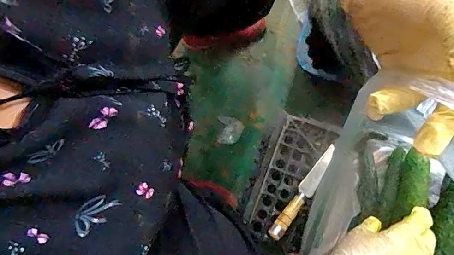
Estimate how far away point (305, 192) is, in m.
0.596
